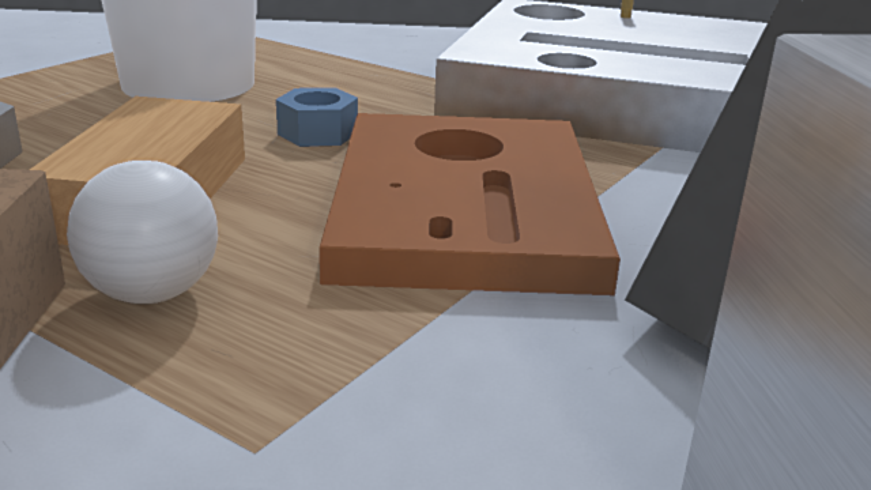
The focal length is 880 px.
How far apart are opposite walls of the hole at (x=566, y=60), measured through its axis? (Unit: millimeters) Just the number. 29
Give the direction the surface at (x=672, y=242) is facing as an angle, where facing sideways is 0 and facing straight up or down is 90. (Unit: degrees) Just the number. 30
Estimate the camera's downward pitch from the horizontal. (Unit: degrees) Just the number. 27
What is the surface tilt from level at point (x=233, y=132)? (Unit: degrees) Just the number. 90
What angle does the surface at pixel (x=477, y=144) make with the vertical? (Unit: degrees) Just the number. 0
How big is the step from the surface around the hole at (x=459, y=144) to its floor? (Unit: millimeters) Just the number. 12
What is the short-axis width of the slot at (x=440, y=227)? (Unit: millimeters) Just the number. 8
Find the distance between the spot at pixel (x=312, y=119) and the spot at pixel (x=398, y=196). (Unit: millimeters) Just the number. 92
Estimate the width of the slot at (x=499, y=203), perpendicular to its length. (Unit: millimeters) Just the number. 11
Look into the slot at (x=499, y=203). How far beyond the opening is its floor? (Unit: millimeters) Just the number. 6
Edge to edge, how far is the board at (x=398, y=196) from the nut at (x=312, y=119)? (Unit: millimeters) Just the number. 4
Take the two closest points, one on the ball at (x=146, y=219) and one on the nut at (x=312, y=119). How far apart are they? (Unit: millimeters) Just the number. 112
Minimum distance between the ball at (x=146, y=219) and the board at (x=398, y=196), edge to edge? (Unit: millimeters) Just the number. 31
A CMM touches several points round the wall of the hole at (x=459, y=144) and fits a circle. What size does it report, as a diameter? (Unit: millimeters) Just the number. 37
